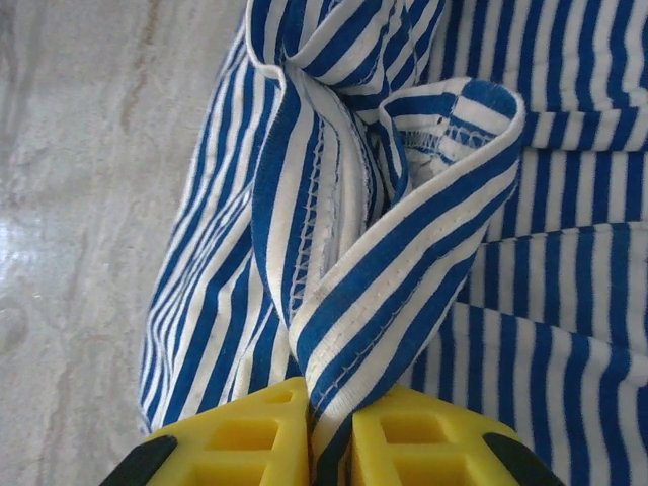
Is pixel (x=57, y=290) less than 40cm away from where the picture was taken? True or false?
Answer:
true
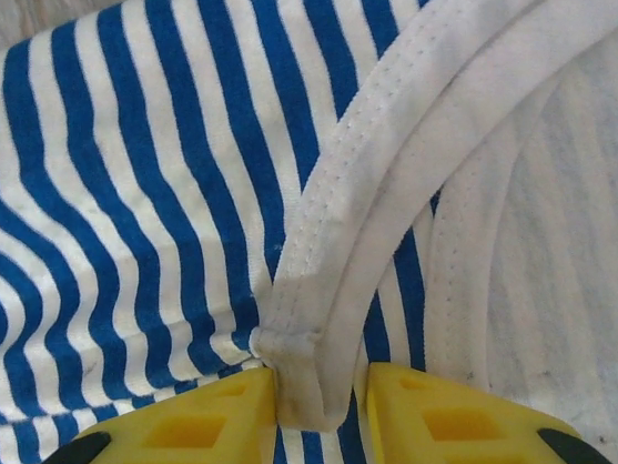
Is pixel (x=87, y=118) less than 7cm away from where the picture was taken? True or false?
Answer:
false
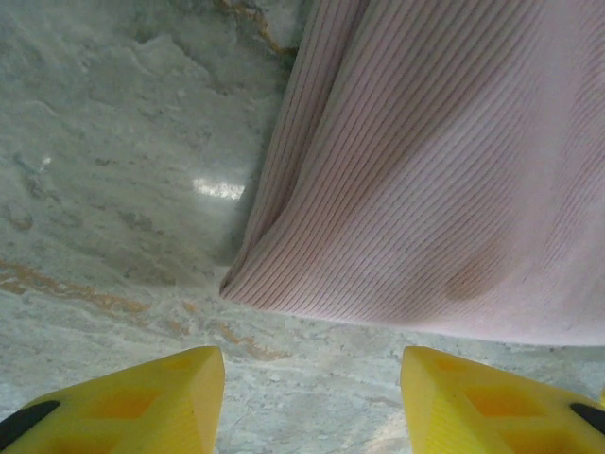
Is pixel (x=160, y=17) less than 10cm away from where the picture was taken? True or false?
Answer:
true
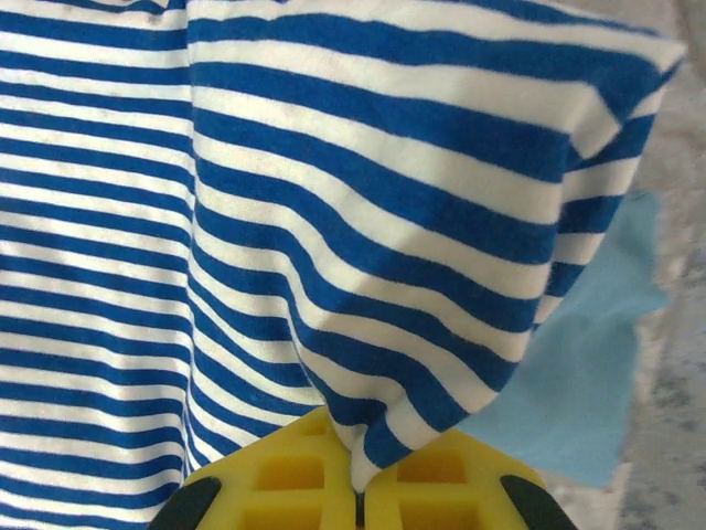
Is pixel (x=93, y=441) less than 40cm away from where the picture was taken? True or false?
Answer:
true
